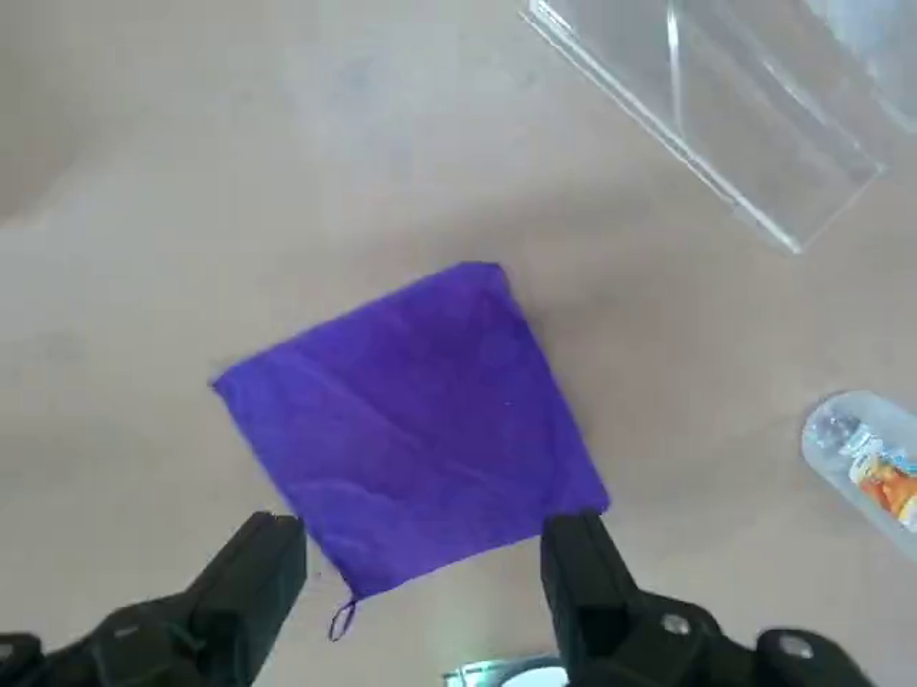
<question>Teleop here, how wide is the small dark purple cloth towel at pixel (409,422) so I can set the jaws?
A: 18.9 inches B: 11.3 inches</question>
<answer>B</answer>
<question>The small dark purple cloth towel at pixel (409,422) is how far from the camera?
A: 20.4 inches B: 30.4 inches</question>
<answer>A</answer>
